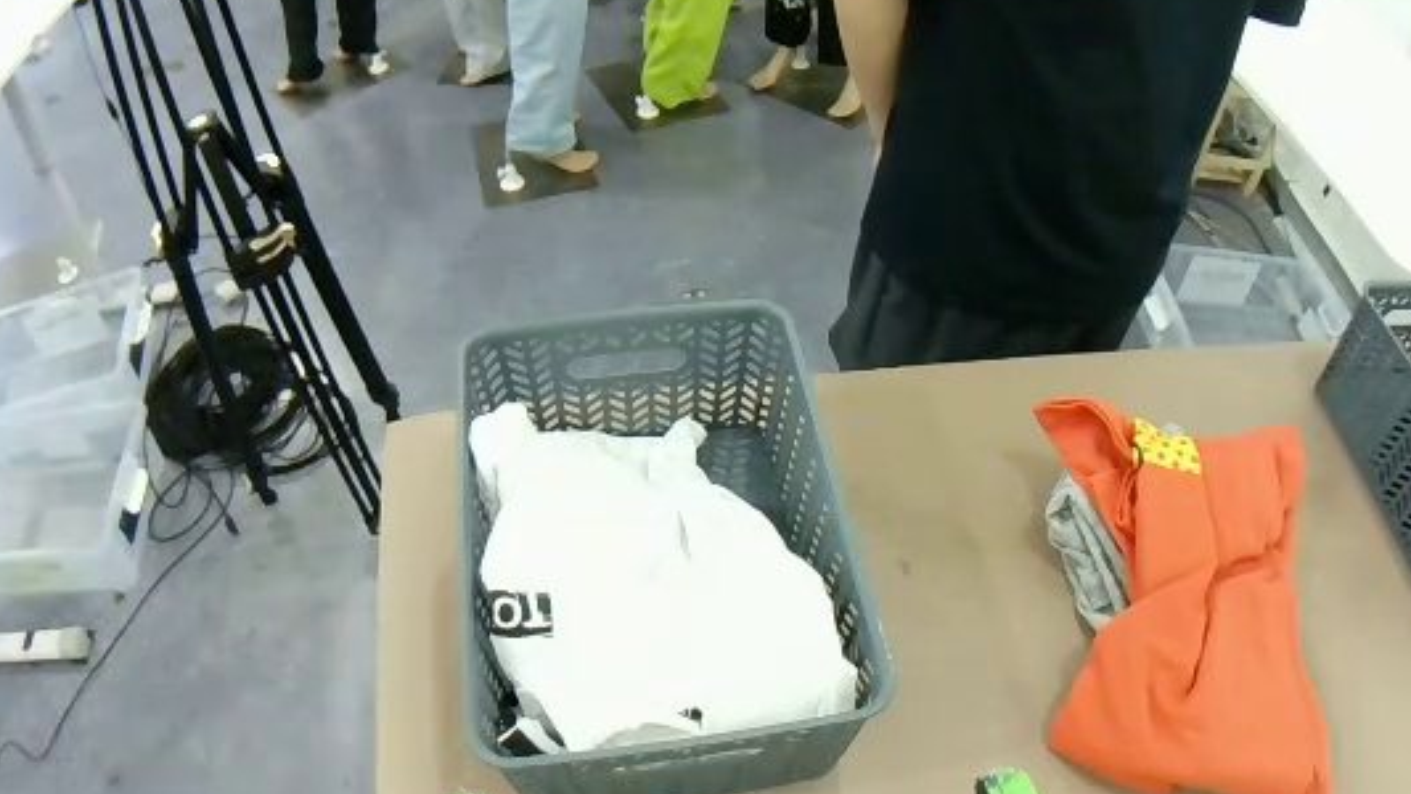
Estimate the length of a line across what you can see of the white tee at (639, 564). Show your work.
Physical span ≈ 17.9 cm
Opposite edges: (479, 586), (783, 545)
Span in the image = √((783 − 479)² + (586 − 545)²) = 307 px
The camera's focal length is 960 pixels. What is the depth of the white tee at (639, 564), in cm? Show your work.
Distance from the camera = focal length × physical span ÷ span in the image = 960 × 17.9 ÷ 307 = 56.0 cm
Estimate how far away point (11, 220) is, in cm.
225.9
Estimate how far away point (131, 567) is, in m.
1.586
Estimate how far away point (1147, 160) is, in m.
0.793
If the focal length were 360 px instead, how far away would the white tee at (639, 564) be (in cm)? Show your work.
Distance from the camera = focal length × physical span ÷ span in the image = 360 × 17.9 ÷ 307 = 21.0 cm
